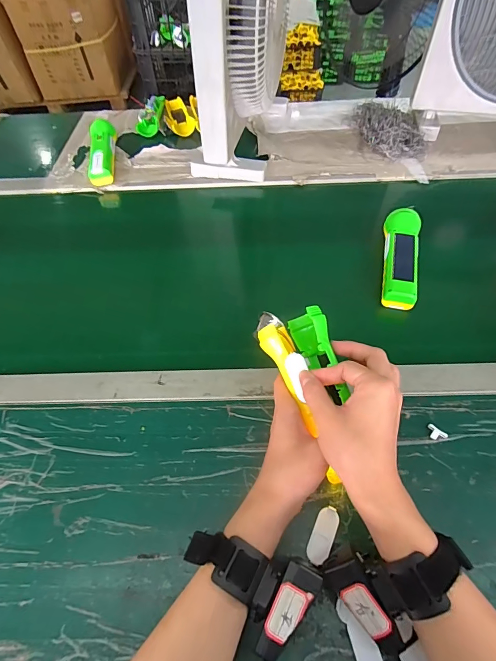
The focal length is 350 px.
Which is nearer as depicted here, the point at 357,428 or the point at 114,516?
the point at 357,428

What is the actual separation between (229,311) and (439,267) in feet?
1.886

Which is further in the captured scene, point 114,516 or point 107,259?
point 107,259

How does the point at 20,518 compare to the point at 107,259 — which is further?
the point at 107,259

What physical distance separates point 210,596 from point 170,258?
672mm

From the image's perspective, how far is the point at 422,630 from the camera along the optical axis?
262 mm

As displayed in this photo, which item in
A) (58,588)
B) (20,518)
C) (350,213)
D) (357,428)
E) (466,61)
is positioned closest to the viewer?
(357,428)

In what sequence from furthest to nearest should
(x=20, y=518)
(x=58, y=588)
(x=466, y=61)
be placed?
(x=466, y=61) > (x=20, y=518) > (x=58, y=588)

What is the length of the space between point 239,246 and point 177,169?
21.1 cm

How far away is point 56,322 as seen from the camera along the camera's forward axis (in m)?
0.752

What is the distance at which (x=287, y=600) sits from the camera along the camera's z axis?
27.7 centimetres

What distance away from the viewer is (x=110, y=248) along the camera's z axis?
753 mm

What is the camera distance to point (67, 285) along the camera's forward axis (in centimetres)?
72.8

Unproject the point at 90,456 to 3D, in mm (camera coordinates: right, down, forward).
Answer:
(-171, 138, 385)

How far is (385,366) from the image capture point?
31.8cm

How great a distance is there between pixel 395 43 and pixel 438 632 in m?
1.215

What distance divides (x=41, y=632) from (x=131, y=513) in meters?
0.109

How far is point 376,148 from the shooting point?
72.2 cm

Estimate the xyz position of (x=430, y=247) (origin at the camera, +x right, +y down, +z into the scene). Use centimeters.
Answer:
(48.4, -21.9, 93.5)

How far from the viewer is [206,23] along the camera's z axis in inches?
18.95

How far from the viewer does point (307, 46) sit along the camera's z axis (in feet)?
7.205

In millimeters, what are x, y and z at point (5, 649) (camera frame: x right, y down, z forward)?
(-204, 268, 297)

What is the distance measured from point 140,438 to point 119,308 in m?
0.487
